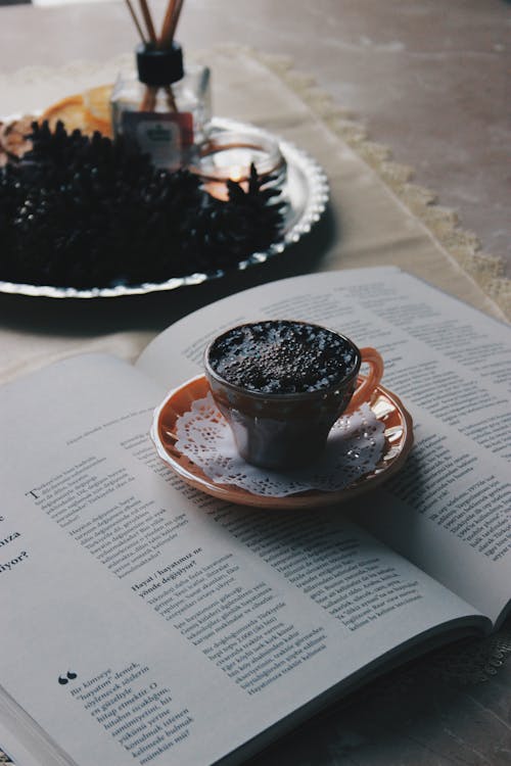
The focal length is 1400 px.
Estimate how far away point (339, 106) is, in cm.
115.0
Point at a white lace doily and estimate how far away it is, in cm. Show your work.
Pixel: (319, 475)
Edges: (176, 446), (380, 457)
Size in pixels = √((380 − 176)² + (457 − 446)²) = 204 px
True size ≈ 9.7 cm
Distance from the camera = focal length × true size / size in pixels = 1400 × 9.7 / 204 = 66.6 cm
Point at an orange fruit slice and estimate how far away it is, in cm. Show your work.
Pixel: (75, 116)
Edges: (47, 108), (110, 127)
Size in pixels = √((110 − 47)² + (127 − 108)²) = 66 px
True size ≈ 4.8 cm
Distance from the camera = focal length × true size / size in pixels = 1400 × 4.8 / 66 = 101.8 cm
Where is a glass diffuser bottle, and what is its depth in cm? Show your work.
Pixel: (163, 105)
Edges: (152, 43), (173, 169)
Size in pixels = √((173 − 152)² + (169 − 43)²) = 128 px
True size ≈ 8.5 cm
Distance from the camera = focal length × true size / size in pixels = 1400 × 8.5 / 128 = 93.0 cm
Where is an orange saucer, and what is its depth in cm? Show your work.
Pixel: (299, 499)
Edges: (154, 444), (406, 457)
Size in pixels = √((406 − 154)² + (457 − 444)²) = 252 px
True size ≈ 11.9 cm
Distance from the camera = focal length × true size / size in pixels = 1400 × 11.9 / 252 = 66.1 cm
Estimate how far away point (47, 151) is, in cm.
89.2
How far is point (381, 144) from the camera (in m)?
1.078
